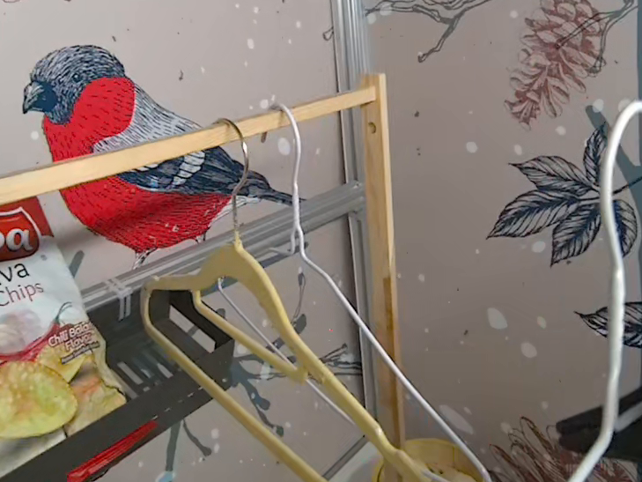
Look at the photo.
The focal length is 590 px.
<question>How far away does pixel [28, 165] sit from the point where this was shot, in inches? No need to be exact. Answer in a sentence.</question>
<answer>The z-distance from the camera to pixel [28, 165] is 24 inches.</answer>
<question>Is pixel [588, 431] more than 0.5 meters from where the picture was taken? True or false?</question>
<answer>False.</answer>
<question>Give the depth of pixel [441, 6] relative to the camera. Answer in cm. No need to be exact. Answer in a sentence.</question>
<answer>Pixel [441, 6] lies at roughly 81 centimeters from the camera.</answer>
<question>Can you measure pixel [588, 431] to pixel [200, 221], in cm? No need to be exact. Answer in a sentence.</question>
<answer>Going straight from pixel [588, 431] to pixel [200, 221] covers 60 centimeters.</answer>
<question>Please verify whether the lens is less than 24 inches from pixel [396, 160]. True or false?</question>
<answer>False.</answer>
